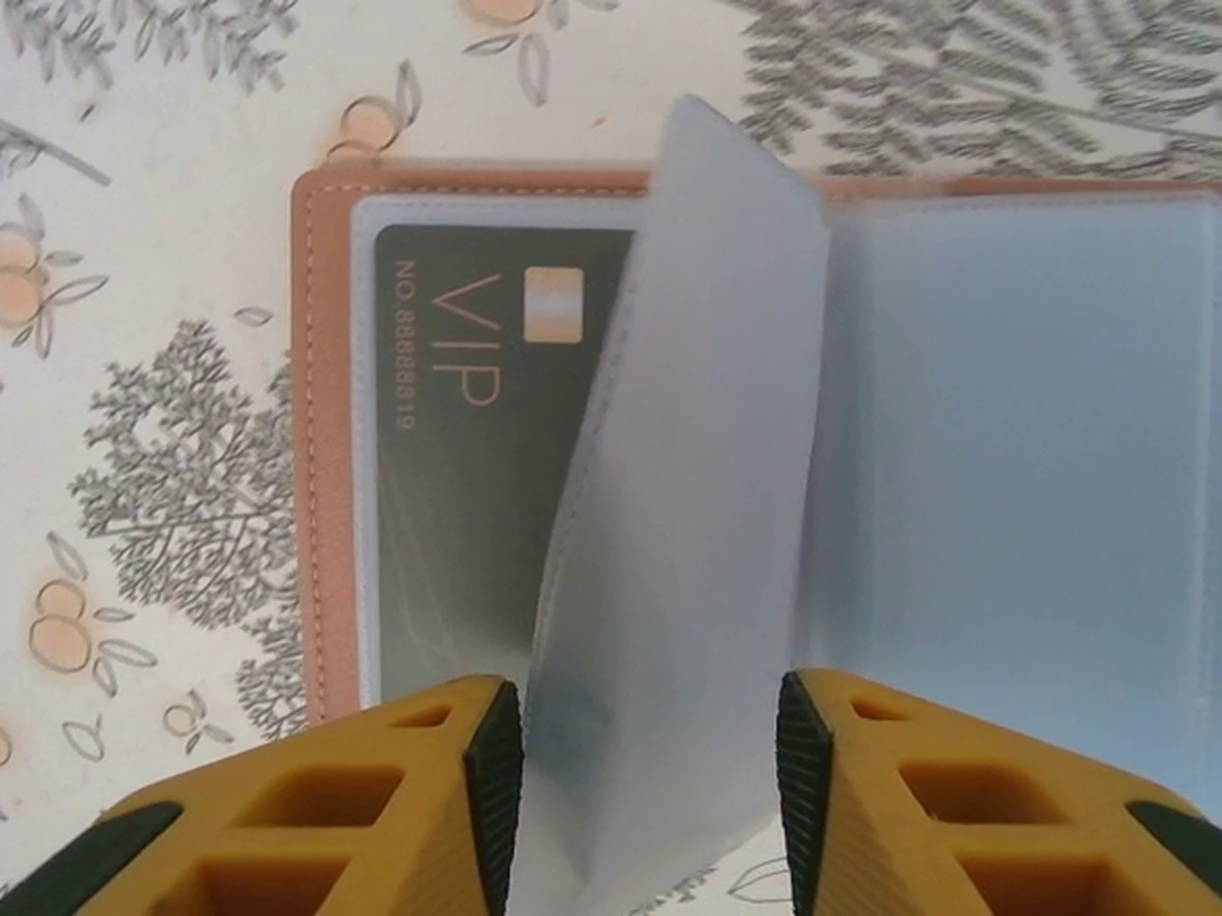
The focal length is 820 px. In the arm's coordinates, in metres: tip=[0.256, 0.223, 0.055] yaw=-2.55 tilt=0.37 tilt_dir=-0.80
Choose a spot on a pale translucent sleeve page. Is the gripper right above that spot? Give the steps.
Pale translucent sleeve page: pixel (685, 440)
Spot straight below the gripper: (658, 655)
Error right in the picture ≈ 0.004 m
Error up in the picture ≈ 0.029 m
Picture right, in the arm's axes = (cos(yaw), sin(yaw)) = (cos(-2.55), sin(-2.55)) = (-0.830, -0.558)
Picture up, in the arm's axes = (-sin(yaw), cos(yaw)) = (0.558, -0.830)
Move = error right * picture right + error up * picture up = 0.004 * (-0.830, -0.558) + 0.029 * (0.558, -0.830) = (0.013, -0.026) m
Goal = tip + move = (0.256, 0.223) + (0.013, -0.026) = (0.269, 0.197) m
Distance to move = sqrt(0.013^2 + (-0.026)^2) = 0.029 m
Lined up (within 0.02 m)? 0.029 >= 0.02, so no
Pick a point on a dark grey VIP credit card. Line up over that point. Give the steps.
Dark grey VIP credit card: pixel (459, 502)
Spot straight below the gripper: (658, 655)
Error right in the picture ≈ -0.032 m
Error up in the picture ≈ 0.018 m
Picture right, in the arm's axes = (cos(yaw), sin(yaw)) = (cos(-2.55), sin(-2.55)) = (-0.830, -0.558)
Picture up, in the arm's axes = (-sin(yaw), cos(yaw)) = (0.558, -0.830)
Move = error right * picture right + error up * picture up = -0.032 * (-0.830, -0.558) + 0.018 * (0.558, -0.830) = (0.037, 0.003) m
Goal = tip + move = (0.256, 0.223) + (0.037, 0.003) = (0.293, 0.226) m
Distance to move = sqrt(0.037^2 + 0.003^2) = 0.037 m
Lined up before the move (within 0.02 m)? 0.037 >= 0.02, so no
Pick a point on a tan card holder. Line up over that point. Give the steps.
Tan card holder: pixel (321, 440)
Spot straight below the gripper: (658, 655)
Error right in the picture ≈ -0.056 m
Error up in the picture ≈ 0.027 m
Picture right, in the arm's axes = (cos(yaw), sin(yaw)) = (cos(-2.55), sin(-2.55)) = (-0.830, -0.558)
Picture up, in the arm's axes = (-sin(yaw), cos(yaw)) = (0.558, -0.830)
Move = error right * picture right + error up * picture up = -0.056 * (-0.830, -0.558) + 0.027 * (0.558, -0.830) = (0.062, 0.009) m
Goal = tip + move = (0.256, 0.223) + (0.062, 0.009) = (0.318, 0.232) m
Distance to move = sqrt(0.062^2 + 0.009^2) = 0.063 m
Lined up before the move (within 0.02 m)? 0.063 >= 0.02, so no
